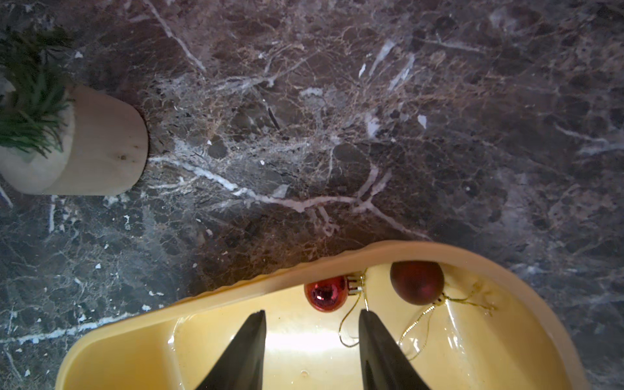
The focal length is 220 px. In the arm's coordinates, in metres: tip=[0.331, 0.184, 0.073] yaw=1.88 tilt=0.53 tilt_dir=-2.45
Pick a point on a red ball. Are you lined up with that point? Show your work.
Red ball: at (417, 278)
Going straight down, the gripper lands at: (322, 294)
Offset right in the image ≈ 0.049 m
Offset up in the image ≈ 0.014 m
Image right, in the arm's axes = (cos(yaw), sin(yaw)) = (cos(1.88), sin(1.88)) = (-0.304, 0.953)
Image up, in the arm's axes = (-sin(yaw), cos(yaw)) = (-0.953, -0.304)
Move = offset right * image right + offset up * image up = 0.049 * (-0.304, 0.953) + 0.014 * (-0.953, -0.304) = (-0.028, 0.042) m
Target = tip + move = (0.331, 0.184) + (-0.028, 0.042) = (0.303, 0.226) m
Length of the move = sqrt((-0.028)^2 + 0.042^2) = 0.050 m
Lined up (within 0.02 m)? 0.050 >= 0.02, so no
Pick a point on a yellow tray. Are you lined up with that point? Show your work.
Yellow tray: at (198, 331)
Going straight down, the gripper lands at: (322, 294)
Offset right in the image ≈ -0.100 m
Offset up in the image ≈ -0.040 m
Image right, in the arm's axes = (cos(yaw), sin(yaw)) = (cos(1.88), sin(1.88)) = (-0.304, 0.953)
Image up, in the arm's axes = (-sin(yaw), cos(yaw)) = (-0.953, -0.304)
Move = offset right * image right + offset up * image up = -0.100 * (-0.304, 0.953) + (-0.040) * (-0.953, -0.304) = (0.069, -0.083) m
Target = tip + move = (0.331, 0.184) + (0.069, -0.083) = (0.400, 0.101) m
Length of the move = sqrt(0.069^2 + (-0.083)^2) = 0.108 m
Lined up (within 0.02 m)? 0.108 >= 0.02, so no
